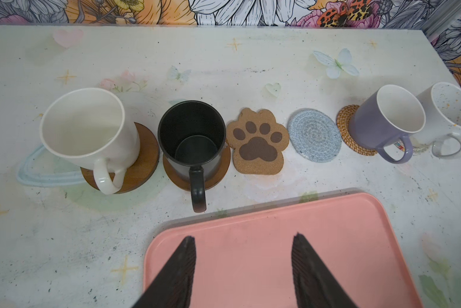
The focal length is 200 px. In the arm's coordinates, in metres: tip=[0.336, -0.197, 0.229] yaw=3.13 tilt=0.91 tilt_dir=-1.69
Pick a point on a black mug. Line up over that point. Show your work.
Black mug: pixel (191, 130)
Where the gripper would land: (224, 238)
Offset right in the picture ≈ -0.060 m
Offset up in the picture ≈ 0.143 m
Picture right, in the arm's axes = (cos(yaw), sin(yaw)) = (cos(3.13), sin(3.13)) = (-1.000, 0.012)
Picture up, in the arm's axes = (-sin(yaw), cos(yaw)) = (-0.012, -1.000)
Move = offset right * picture right + offset up * picture up = -0.060 * (-1.000, 0.012) + 0.143 * (-0.012, -1.000) = (0.058, -0.144) m
New position = tip + move = (0.336, -0.197) + (0.058, -0.144) = (0.394, -0.341) m
Length of the move = sqrt(0.058^2 + (-0.144)^2) = 0.155 m
Lined up before the move (within 0.02 m)? 0.155 >= 0.02, so no
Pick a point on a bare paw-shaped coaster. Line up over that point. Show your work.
Bare paw-shaped coaster: pixel (259, 138)
Where the gripper would land: (224, 238)
Offset right in the picture ≈ 0.054 m
Offset up in the picture ≈ 0.153 m
Picture right, in the arm's axes = (cos(yaw), sin(yaw)) = (cos(3.13), sin(3.13)) = (-1.000, 0.012)
Picture up, in the arm's axes = (-sin(yaw), cos(yaw)) = (-0.012, -1.000)
Move = offset right * picture right + offset up * picture up = 0.054 * (-1.000, 0.012) + 0.153 * (-0.012, -1.000) = (-0.056, -0.152) m
New position = tip + move = (0.336, -0.197) + (-0.056, -0.152) = (0.280, -0.349) m
Length of the move = sqrt((-0.056)^2 + (-0.152)^2) = 0.162 m
Lined up before the move (within 0.02 m)? 0.162 >= 0.02, so no
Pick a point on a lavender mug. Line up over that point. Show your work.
Lavender mug: pixel (389, 107)
Where the gripper would land: (224, 238)
Offset right in the picture ≈ 0.301 m
Offset up in the picture ≈ 0.209 m
Picture right, in the arm's axes = (cos(yaw), sin(yaw)) = (cos(3.13), sin(3.13)) = (-1.000, 0.012)
Picture up, in the arm's axes = (-sin(yaw), cos(yaw)) = (-0.012, -1.000)
Move = offset right * picture right + offset up * picture up = 0.301 * (-1.000, 0.012) + 0.209 * (-0.012, -1.000) = (-0.304, -0.205) m
New position = tip + move = (0.336, -0.197) + (-0.304, -0.205) = (0.032, -0.402) m
Length of the move = sqrt((-0.304)^2 + (-0.205)^2) = 0.367 m
Lined up before the move (within 0.02 m)? 0.367 >= 0.02, so no
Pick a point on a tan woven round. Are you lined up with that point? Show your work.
Tan woven round: pixel (347, 111)
Where the gripper would land: (224, 238)
Offset right in the picture ≈ 0.249 m
Offset up in the picture ≈ 0.226 m
Picture right, in the arm's axes = (cos(yaw), sin(yaw)) = (cos(3.13), sin(3.13)) = (-1.000, 0.012)
Picture up, in the arm's axes = (-sin(yaw), cos(yaw)) = (-0.012, -1.000)
Move = offset right * picture right + offset up * picture up = 0.249 * (-1.000, 0.012) + 0.226 * (-0.012, -1.000) = (-0.252, -0.223) m
New position = tip + move = (0.336, -0.197) + (-0.252, -0.223) = (0.084, -0.420) m
Length of the move = sqrt((-0.252)^2 + (-0.223)^2) = 0.337 m
Lined up (within 0.02 m)? 0.337 >= 0.02, so no
